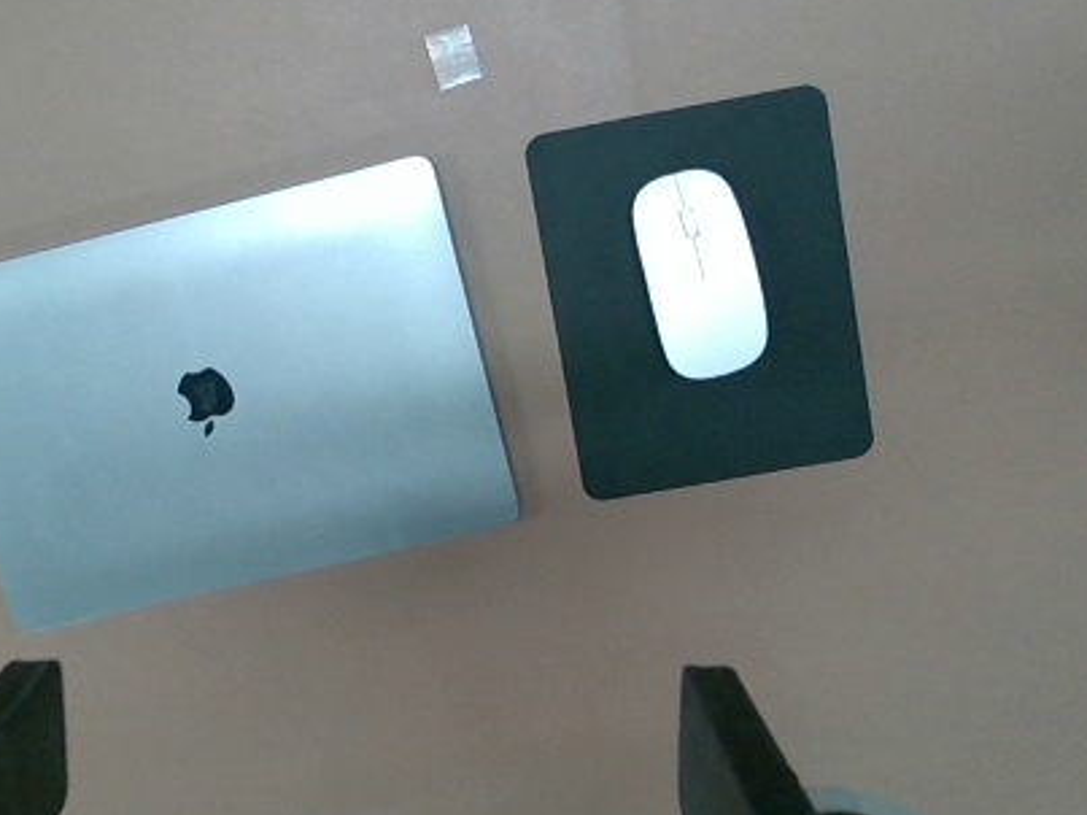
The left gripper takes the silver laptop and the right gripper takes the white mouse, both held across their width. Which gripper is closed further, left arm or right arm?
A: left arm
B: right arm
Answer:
B
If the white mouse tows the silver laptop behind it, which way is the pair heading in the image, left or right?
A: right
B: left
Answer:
A
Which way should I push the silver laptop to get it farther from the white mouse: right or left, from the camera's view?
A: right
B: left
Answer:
B
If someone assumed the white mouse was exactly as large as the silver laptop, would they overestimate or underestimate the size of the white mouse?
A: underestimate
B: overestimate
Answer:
B
